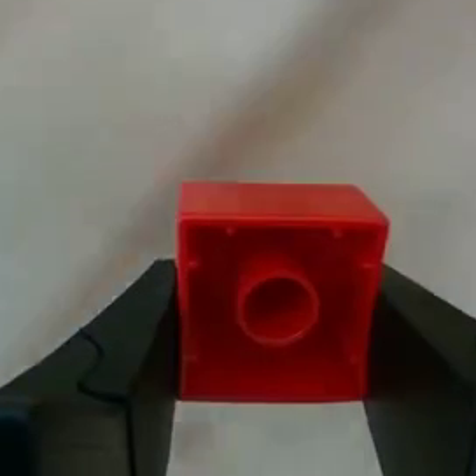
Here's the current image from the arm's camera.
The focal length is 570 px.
Q: In this image, is the red block narrower than 7.3 centimeters?
A: Yes
Q: Report the depth value at the red block. (in centimeters)
A: Approximately 8.6 centimeters
